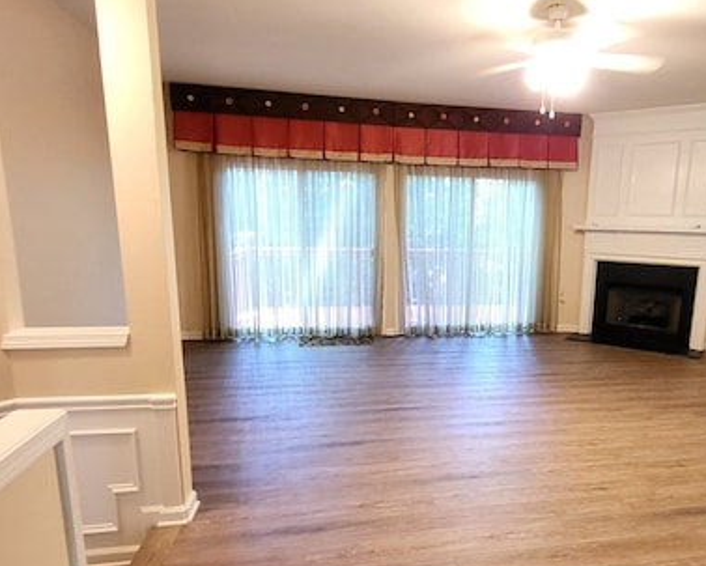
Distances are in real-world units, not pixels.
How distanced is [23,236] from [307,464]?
74.4 inches

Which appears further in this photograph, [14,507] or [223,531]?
[223,531]

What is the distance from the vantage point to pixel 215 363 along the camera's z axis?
475 centimetres

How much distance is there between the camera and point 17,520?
4.01 feet

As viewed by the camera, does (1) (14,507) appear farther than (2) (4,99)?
No

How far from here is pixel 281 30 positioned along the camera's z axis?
11.3 ft

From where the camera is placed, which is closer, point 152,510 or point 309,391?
point 152,510

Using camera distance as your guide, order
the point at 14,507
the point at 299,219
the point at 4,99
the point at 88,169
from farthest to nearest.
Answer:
the point at 299,219 > the point at 88,169 > the point at 4,99 > the point at 14,507

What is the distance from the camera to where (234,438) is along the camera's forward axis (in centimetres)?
317

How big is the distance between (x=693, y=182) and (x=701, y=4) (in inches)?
105

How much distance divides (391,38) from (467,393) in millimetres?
2583

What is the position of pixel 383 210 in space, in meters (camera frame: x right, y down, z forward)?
(0.40, -0.76, 5.40)

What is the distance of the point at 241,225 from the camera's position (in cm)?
538

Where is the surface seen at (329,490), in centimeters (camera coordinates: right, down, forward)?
(-9, 106, 249)

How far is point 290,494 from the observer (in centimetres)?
249

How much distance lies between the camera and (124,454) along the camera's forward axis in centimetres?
232

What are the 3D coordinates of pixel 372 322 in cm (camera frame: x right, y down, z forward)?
(28, 46, 556)

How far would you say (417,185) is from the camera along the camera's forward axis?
542 centimetres

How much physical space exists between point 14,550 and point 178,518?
121 cm

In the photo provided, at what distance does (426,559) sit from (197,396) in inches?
96.6

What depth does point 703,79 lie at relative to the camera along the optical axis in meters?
3.64

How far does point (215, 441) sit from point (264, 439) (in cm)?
28

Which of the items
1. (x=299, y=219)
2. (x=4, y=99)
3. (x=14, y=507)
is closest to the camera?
(x=14, y=507)
